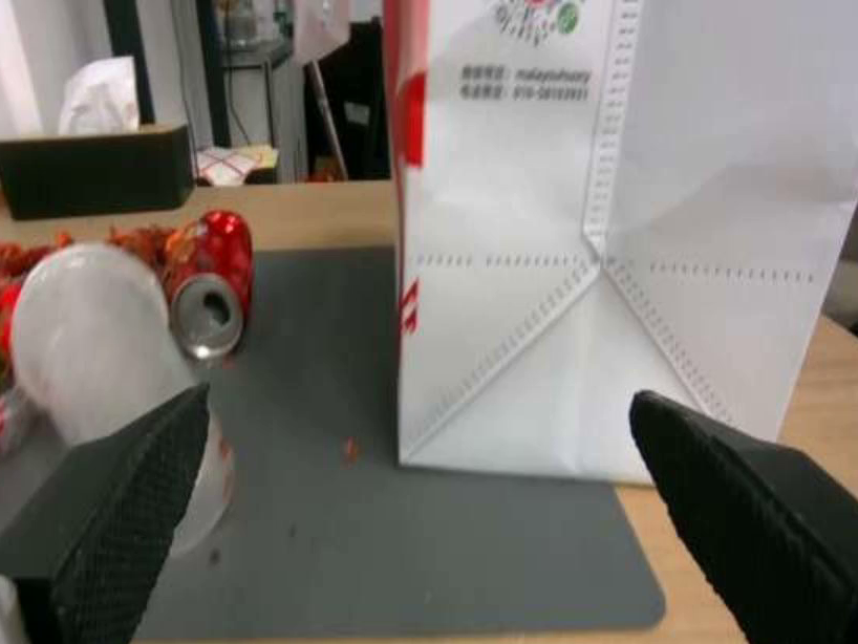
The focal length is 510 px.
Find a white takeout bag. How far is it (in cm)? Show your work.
Position in the image: (624, 261)
Edge pixels: (398, 240), (843, 240)
Apparent size = 843 - 398 = 445 px
Real size ~ 19.7 cm
Depth = focal length * real size / apparent size = 510 * 19.7 / 445 = 22.6 cm
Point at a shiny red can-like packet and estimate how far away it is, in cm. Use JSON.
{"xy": [212, 275], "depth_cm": 40.7}
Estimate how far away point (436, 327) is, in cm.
26.4
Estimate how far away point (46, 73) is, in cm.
75.5
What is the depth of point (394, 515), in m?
0.275
